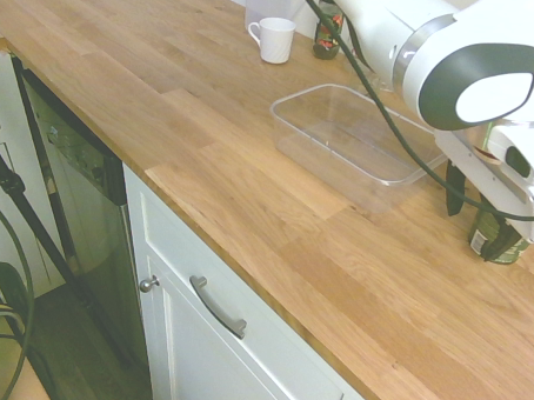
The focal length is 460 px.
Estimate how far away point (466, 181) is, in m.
0.602
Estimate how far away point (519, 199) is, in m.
0.479
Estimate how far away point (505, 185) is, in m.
0.496
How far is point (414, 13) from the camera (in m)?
0.417
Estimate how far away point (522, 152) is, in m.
0.437
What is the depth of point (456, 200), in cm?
62.2
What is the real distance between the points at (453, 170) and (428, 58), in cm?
26.1
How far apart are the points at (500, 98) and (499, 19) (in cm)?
6.3
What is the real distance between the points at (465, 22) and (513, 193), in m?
0.203
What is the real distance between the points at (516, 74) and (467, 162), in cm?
19.6
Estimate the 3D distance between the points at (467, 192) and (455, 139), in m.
0.092
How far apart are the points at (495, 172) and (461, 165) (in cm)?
6.1
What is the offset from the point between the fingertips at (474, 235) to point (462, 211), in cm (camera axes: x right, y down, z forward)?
-0.4, -3.1, 2.8
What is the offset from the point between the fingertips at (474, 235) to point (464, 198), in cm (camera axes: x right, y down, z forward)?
-1.0, -5.0, 1.0
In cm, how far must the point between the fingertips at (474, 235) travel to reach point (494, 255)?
5.6
